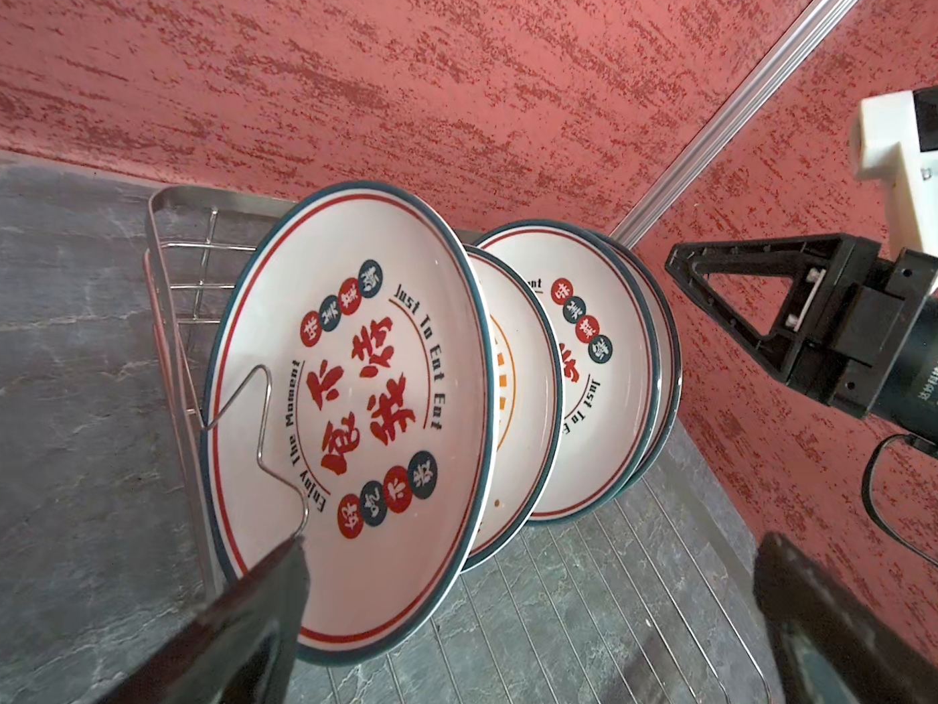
Q: how far till the fingertips are even with the plate at <583, 285>
[A] 12.8 cm
[B] 21.7 cm
A: B
Q: As seen by the hand camera, should the hand move up or down to line up on the rack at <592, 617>?
[A] down
[B] up
A: A
Q: What's the forward offset of the rack from the fingertips along the tool axis?
[A] 8.2 cm
[B] 15.7 cm
A: B
Q: What direction, left or right, puts the gripper in line with the rack?
[A] right
[B] left
A: A
Q: Determine the left-right offset of the plate at <583, 285> from the fingertips.
[A] right 3.9 cm
[B] left 3.9 cm
A: A
